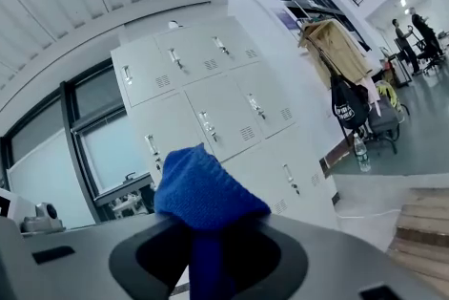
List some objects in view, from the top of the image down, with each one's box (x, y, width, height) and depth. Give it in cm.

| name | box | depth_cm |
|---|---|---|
| white metal locker | [206, 17, 56, 50] | 84.3 |
| white metal locker | [156, 26, 73, 59] | 78.8 |
| white metal locker | [112, 37, 64, 69] | 73.3 |
| white metal locker | [232, 63, 63, 75] | 80.6 |
| white metal locker | [185, 75, 76, 86] | 74.7 |
| white metal locker | [131, 93, 81, 91] | 69.9 |
| white metal locker | [265, 125, 73, 104] | 74.2 |
| white metal locker | [223, 143, 72, 73] | 72.7 |

